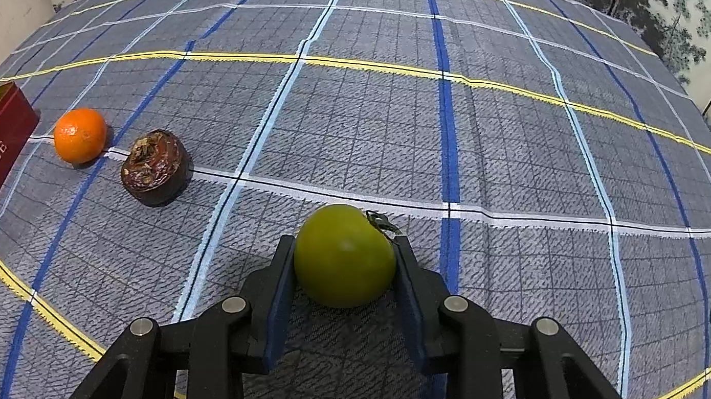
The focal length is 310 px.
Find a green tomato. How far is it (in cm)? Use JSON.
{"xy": [343, 259], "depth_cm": 9.2}
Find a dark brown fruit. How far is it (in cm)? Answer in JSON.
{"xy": [155, 166], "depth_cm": 13.4}
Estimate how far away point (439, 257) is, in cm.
12.4
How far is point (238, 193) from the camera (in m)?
0.15
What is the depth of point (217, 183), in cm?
15.1
